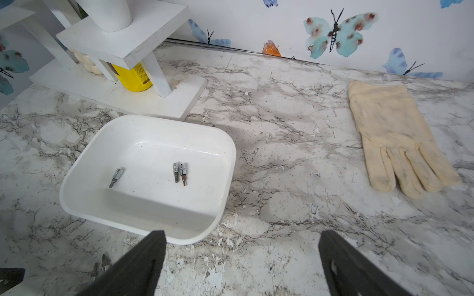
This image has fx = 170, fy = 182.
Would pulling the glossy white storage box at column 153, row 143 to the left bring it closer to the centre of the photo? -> no
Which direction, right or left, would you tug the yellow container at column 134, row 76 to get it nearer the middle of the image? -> right
